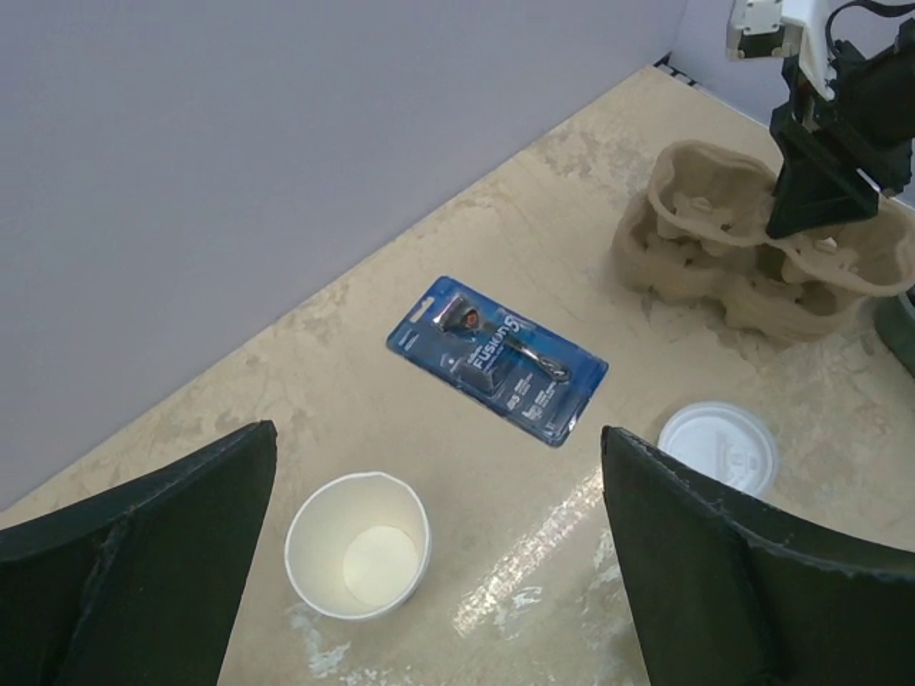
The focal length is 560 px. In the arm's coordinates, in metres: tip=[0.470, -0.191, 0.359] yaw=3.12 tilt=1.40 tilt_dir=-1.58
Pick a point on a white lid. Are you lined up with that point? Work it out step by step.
White lid: pixel (722, 442)
Spot straight below the gripper: (476, 605)
Gap right in the image ≈ 0.214 m
Gap up in the image ≈ 0.124 m
Image right, in the arm's axes = (cos(yaw), sin(yaw)) = (cos(3.12), sin(3.12)) = (-1.000, 0.022)
Image up, in the arm's axes = (-sin(yaw), cos(yaw)) = (-0.022, -1.000)
Move = gap right * image right + gap up * image up = 0.214 * (-1.000, 0.022) + 0.124 * (-0.022, -1.000) = (-0.217, -0.119) m
Target = tip + move = (0.470, -0.191) + (-0.217, -0.119) = (0.253, -0.310) m
Length of the move = sqrt((-0.217)^2 + (-0.119)^2) = 0.247 m
Lined up (within 0.02 m)? 0.247 >= 0.02, so no
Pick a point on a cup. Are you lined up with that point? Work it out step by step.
Cup: pixel (358, 539)
Spot straight below the gripper: (476, 605)
Gap right in the image ≈ -0.093 m
Gap up in the image ≈ 0.046 m
Image right, in the arm's axes = (cos(yaw), sin(yaw)) = (cos(3.12), sin(3.12)) = (-1.000, 0.022)
Image up, in the arm's axes = (-sin(yaw), cos(yaw)) = (-0.022, -1.000)
Move = gap right * image right + gap up * image up = -0.093 * (-1.000, 0.022) + 0.046 * (-0.022, -1.000) = (0.092, -0.048) m
Target = tip + move = (0.470, -0.191) + (0.092, -0.048) = (0.562, -0.239) m
Length of the move = sqrt(0.092^2 + (-0.048)^2) = 0.104 m
Lined up (within 0.02 m)? 0.104 >= 0.02, so no
